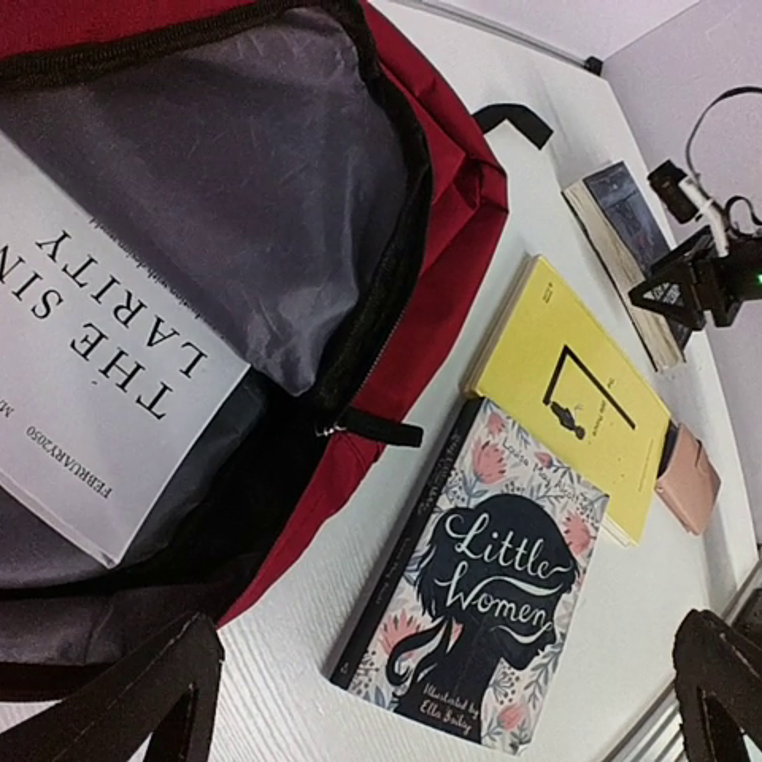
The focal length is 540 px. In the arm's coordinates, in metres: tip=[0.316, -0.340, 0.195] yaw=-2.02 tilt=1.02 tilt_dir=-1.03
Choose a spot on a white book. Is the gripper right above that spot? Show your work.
White book: pixel (94, 380)
Where the gripper would land: (238, 593)
Offset right in the image ≈ -0.064 m
Offset up in the image ≈ 0.064 m
Image right, in the arm's axes = (cos(yaw), sin(yaw)) = (cos(-2.02), sin(-2.02)) = (-0.434, -0.901)
Image up, in the arm's axes = (-sin(yaw), cos(yaw)) = (0.901, -0.434)
Move = offset right · image right + offset up · image up = -0.064 · (-0.434, -0.901) + 0.064 · (0.901, -0.434) = (0.085, 0.030) m
Target = tip + move = (0.316, -0.340) + (0.085, 0.030) = (0.401, -0.310) m
Length of the move = √(0.085² + 0.030²) = 0.090 m
Lined up (within 0.02 m)? 0.090 ≥ 0.02, so no
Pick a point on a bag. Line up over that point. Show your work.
Bag: pixel (34, 642)
Where the gripper would land: (238, 593)
Offset right in the image ≈ -0.076 m
Offset up in the image ≈ -0.026 m
Image right, in the arm's axes = (cos(yaw), sin(yaw)) = (cos(-2.02), sin(-2.02)) = (-0.434, -0.901)
Image up, in the arm's axes = (-sin(yaw), cos(yaw)) = (0.901, -0.434)
Move = offset right · image right + offset up · image up = -0.076 · (-0.434, -0.901) + (-0.026) · (0.901, -0.434) = (0.010, 0.080) m
Target = tip + move = (0.316, -0.340) + (0.010, 0.080) = (0.326, -0.260) m
Length of the move = √(0.010² + 0.080²) = 0.081 m
Lined up to begin with (within 0.02 m)? 0.081 ≥ 0.02, so no
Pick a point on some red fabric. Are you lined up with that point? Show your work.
Red fabric: pixel (469, 205)
Where the gripper would land: (238, 593)
Offset right in the image ≈ 0.108 m
Offset up in the image ≈ 0.215 m
Image right, in the arm's axes = (cos(yaw), sin(yaw)) = (cos(-2.02), sin(-2.02)) = (-0.434, -0.901)
Image up, in the arm's axes = (-sin(yaw), cos(yaw)) = (0.901, -0.434)
Move = offset right · image right + offset up · image up = 0.108 · (-0.434, -0.901) + 0.215 · (0.901, -0.434) = (0.147, -0.191) m
Target = tip + move = (0.316, -0.340) + (0.147, -0.191) = (0.463, -0.531) m
Length of the move = √(0.147² + (-0.191)²) = 0.241 m
Lined up (within 0.02 m)? 0.241 ≥ 0.02, so no
